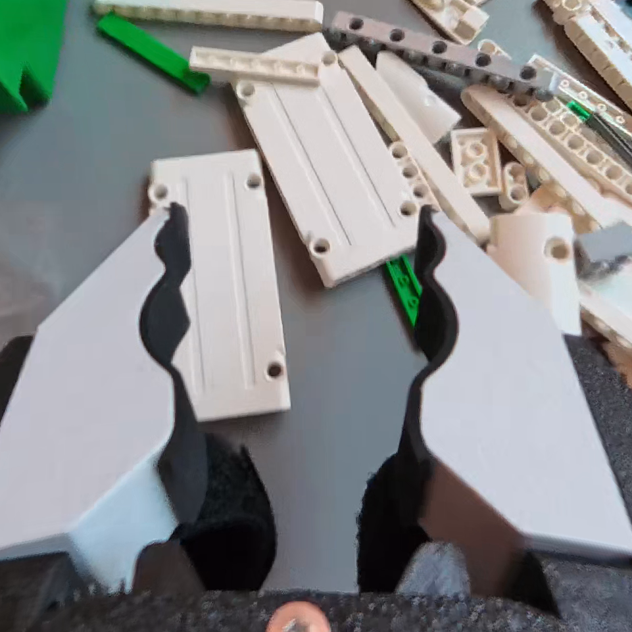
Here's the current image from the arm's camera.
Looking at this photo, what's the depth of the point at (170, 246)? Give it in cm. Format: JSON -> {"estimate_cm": 11.8}
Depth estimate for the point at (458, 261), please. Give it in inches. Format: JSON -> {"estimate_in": 4.4}
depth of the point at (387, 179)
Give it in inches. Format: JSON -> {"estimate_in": 7.0}
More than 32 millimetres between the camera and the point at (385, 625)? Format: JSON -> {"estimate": true}
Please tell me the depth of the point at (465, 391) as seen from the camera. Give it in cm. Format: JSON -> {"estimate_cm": 8.3}
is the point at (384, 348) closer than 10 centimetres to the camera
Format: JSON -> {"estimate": false}
